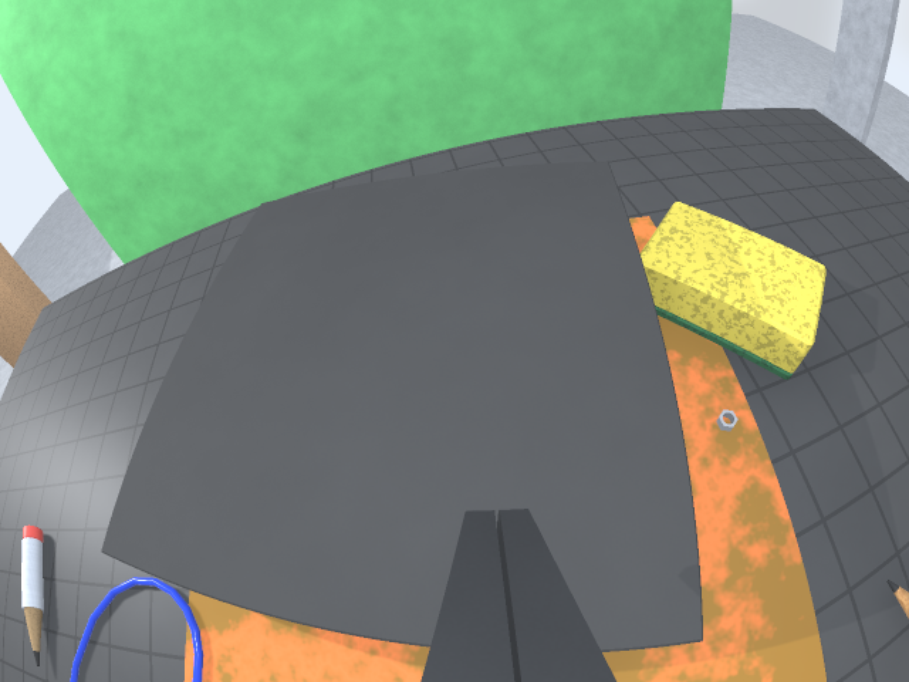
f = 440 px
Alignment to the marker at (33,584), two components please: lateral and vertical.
left by 31.6 cm, down by 16.0 cm
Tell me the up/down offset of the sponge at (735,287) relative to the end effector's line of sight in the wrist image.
up by 1.4 cm
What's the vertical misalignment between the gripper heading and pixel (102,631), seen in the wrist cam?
down by 16.3 cm
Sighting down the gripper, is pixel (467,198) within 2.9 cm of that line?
nope
